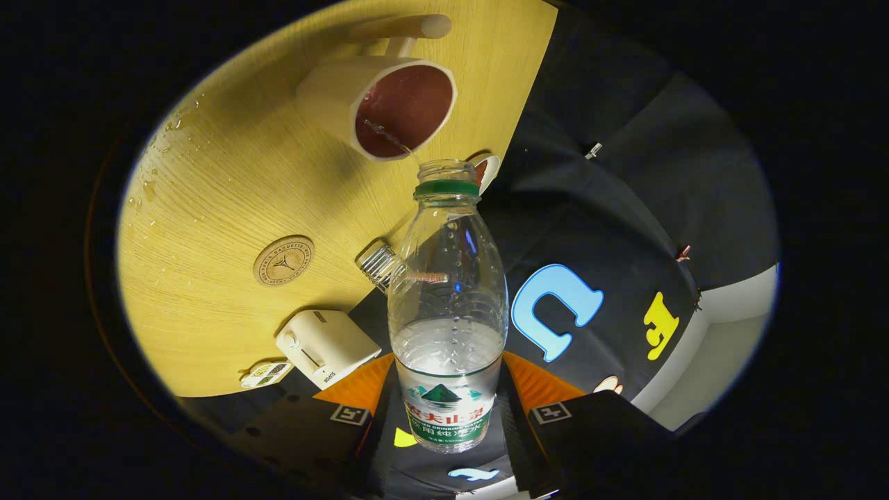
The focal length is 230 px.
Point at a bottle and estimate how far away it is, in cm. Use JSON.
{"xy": [448, 305], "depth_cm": 9.4}
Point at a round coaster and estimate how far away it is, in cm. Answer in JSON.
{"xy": [283, 260], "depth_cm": 27.3}
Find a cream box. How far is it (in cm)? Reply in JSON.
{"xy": [326, 346], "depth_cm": 32.1}
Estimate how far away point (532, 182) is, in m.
0.809
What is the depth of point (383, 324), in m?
0.636
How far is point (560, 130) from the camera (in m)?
0.707
